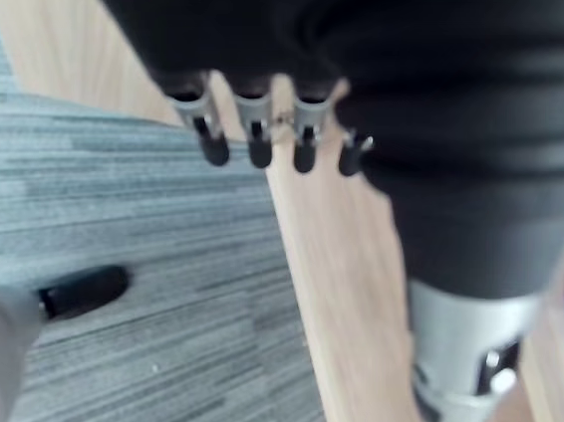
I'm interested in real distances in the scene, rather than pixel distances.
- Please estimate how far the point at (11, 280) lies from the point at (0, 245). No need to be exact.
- 0.06 m
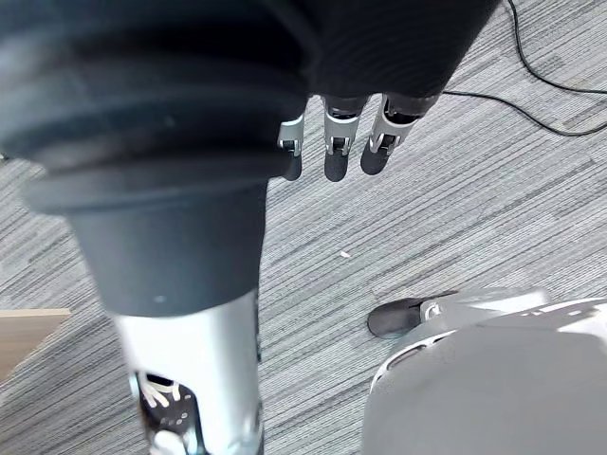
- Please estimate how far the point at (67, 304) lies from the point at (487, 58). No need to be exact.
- 1.20 m
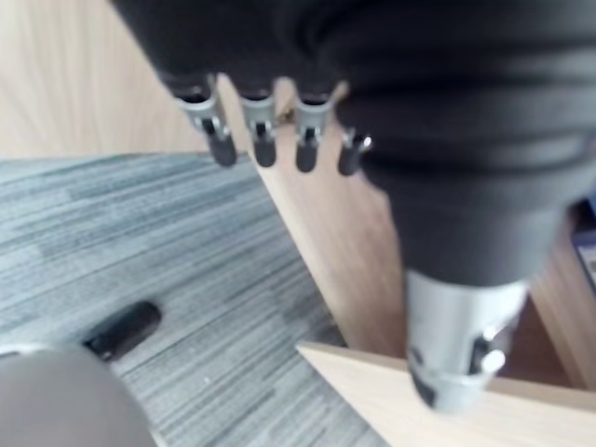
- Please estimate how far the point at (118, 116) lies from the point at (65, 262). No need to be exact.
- 0.27 m
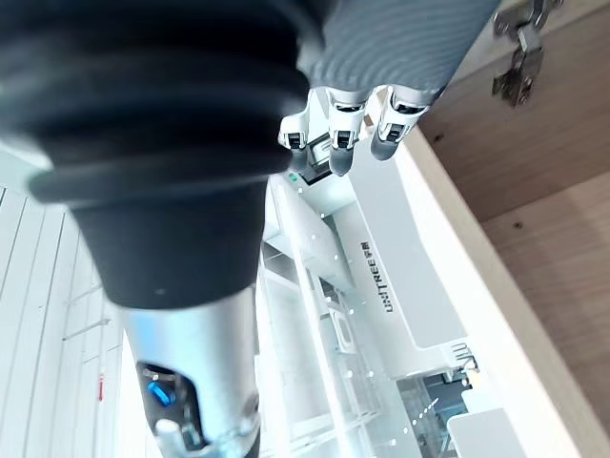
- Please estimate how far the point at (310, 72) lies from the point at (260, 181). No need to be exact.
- 0.03 m
